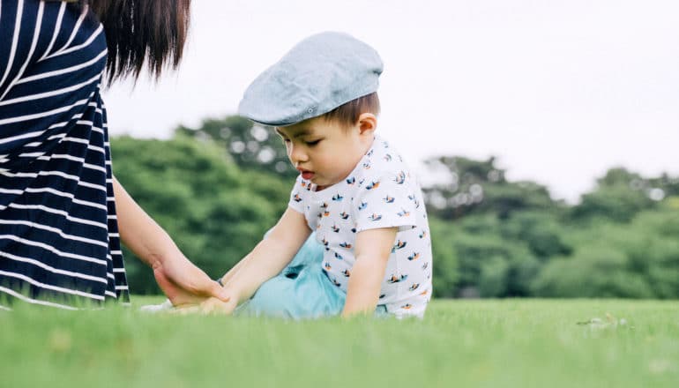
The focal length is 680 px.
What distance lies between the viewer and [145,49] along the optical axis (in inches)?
118

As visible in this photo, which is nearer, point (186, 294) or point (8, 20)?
point (8, 20)

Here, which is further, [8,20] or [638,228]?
[638,228]

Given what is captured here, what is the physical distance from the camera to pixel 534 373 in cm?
148

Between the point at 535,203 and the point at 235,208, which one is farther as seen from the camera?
the point at 535,203

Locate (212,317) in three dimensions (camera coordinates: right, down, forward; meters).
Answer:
(-0.38, 0.37, 2.07)

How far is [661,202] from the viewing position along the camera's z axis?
3397cm

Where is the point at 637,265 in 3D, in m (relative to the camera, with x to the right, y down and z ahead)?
(12.17, 2.93, 27.91)

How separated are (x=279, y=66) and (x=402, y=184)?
78cm

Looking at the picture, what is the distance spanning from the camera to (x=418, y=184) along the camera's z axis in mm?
3184

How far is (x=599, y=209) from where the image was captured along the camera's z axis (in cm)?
3400

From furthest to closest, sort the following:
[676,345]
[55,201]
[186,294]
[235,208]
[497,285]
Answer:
[497,285] → [235,208] → [186,294] → [55,201] → [676,345]

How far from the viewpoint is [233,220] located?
2623 centimetres

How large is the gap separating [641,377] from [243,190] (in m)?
26.4

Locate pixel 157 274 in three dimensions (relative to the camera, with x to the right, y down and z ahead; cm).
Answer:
(-83, 37, 312)

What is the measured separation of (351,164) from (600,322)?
4.49 feet

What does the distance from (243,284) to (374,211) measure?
82cm

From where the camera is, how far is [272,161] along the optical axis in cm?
3334

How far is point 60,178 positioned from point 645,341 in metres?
2.18

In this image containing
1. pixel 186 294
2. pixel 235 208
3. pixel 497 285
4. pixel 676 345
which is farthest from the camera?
pixel 497 285

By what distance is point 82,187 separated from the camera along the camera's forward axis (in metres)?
2.73

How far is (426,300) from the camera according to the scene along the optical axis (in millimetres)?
3256

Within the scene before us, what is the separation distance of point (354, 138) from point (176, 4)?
97 cm
